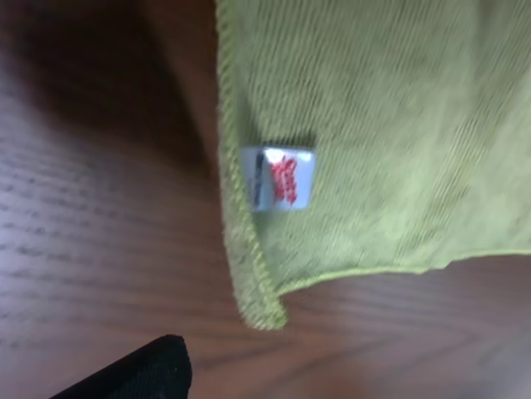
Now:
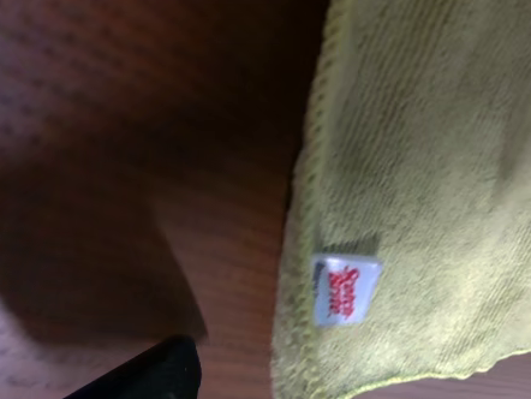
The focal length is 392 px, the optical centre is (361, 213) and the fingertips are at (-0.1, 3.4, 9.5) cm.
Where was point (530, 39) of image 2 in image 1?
out of view
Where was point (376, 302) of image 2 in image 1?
[323, 194]
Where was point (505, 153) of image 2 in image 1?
[426, 53]
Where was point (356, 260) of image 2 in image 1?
[292, 151]
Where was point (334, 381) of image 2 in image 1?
[294, 267]
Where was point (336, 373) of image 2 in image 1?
[295, 259]
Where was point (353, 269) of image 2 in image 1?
[290, 159]
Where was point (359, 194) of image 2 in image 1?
[287, 92]
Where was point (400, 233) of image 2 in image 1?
[334, 131]
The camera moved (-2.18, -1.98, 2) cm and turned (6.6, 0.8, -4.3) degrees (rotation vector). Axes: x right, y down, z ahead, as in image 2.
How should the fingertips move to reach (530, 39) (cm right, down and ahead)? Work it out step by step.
In image 1: out of view, so can't triangulate
Depth by eye ≈ 10.8 cm
Right of the camera = (x − centre x) × depth ÷ focal length = (530 − 361) × 10.8 ÷ 392 = 4.7 cm
Down from the camera = (y − centre y) × depth ÷ focal length = (39 − 213) × 10.8 ÷ 392 = -4.8 cm
Offset = (right, down, depth) − fingertips = (4.7, -4.8, 10.8) − (-0.1, 3.4, 9.5) = (4.8, -8.2, 1.3) cm
Would closing now pinch that exact spot? no
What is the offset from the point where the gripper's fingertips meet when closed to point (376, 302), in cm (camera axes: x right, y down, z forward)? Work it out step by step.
In image 1: (323, 194)
Lens distortion: small
With the camera's turn undone = (323, 194) rotated by (-6.6, -0.8, 4.3) degrees = (317, 236)
Parallax in y = 236 − 302 = -66 px
Pixels from centre = 236 − 213 = 23 px
Depth = (focal length × move down − pixels from centre × move ahead) ÷ parallax = (392 × (-1.98) − 23 × 2) ÷ (-66) = (-776.16 − 46) ÷ (-66) = -822.16 ÷ (-66) = 12.5 cm
Right of the camera = (x − centre x) × depth ÷ focal length = (376 − 361) × 12.5 ÷ 392 = 0.5 cm
Down from the camera = (y − centre y) × depth ÷ focal length = (302 − 213) × 12.5 ÷ 392 = 2.8 cm
Offset = (right, down, depth) − fingertips = (0.5, 2.8, 12.5) − (-0.1, 3.4, 9.5) = (0.6, -0.6, 3.0) cm
Would closing now pinch that exact spot? no
